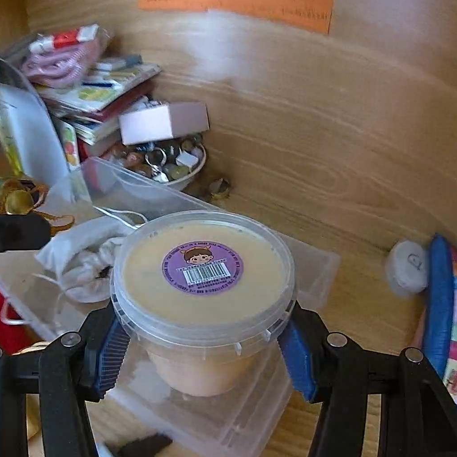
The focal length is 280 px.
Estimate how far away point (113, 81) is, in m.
0.250
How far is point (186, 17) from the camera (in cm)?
23.0
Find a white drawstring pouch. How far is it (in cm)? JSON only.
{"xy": [77, 254], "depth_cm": 21.9}
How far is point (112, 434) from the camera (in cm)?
15.9
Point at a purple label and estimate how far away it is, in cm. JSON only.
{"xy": [197, 266], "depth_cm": 9.7}
